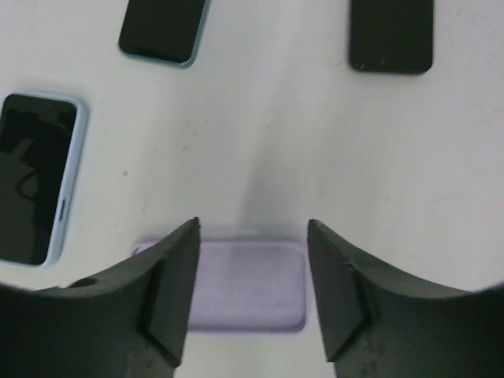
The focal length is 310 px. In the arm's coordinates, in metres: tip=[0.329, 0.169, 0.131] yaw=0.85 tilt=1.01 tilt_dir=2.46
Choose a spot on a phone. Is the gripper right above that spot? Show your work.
Phone: at (42, 126)
Spot straight below the gripper: (263, 226)
Offset right in the image ~ -0.189 m
Offset up in the image ~ 0.087 m
Image right, in the arm's axes = (cos(yaw), sin(yaw)) = (cos(0.85), sin(0.85)) = (0.660, 0.751)
Image up, in the arm's axes = (-sin(yaw), cos(yaw)) = (-0.751, 0.660)
Move = offset right * image right + offset up * image up = -0.189 * (0.660, 0.751) + 0.087 * (-0.751, 0.660) = (-0.190, -0.085) m
Goal = tip + move = (0.329, 0.169) + (-0.190, -0.085) = (0.139, 0.084) m
Distance to move = sqrt((-0.190)**2 + (-0.085)**2) = 0.208 m
Lined up (within 0.02 m)? 0.208 >= 0.02, so no
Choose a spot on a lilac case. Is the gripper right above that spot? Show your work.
Lilac case: at (250, 283)
Spot straight below the gripper: (263, 226)
Offset right in the image ~ -0.010 m
Offset up in the image ~ -0.048 m
Image right, in the arm's axes = (cos(yaw), sin(yaw)) = (cos(0.85), sin(0.85)) = (0.660, 0.751)
Image up, in the arm's axes = (-sin(yaw), cos(yaw)) = (-0.751, 0.660)
Move = offset right * image right + offset up * image up = -0.010 * (0.660, 0.751) + (-0.048) * (-0.751, 0.660) = (0.029, -0.039) m
Goal = tip + move = (0.329, 0.169) + (0.029, -0.039) = (0.358, 0.130) m
Distance to move = sqrt(0.029**2 + (-0.039)**2) = 0.049 m
Lined up (within 0.02 m)? 0.049 >= 0.02, so no
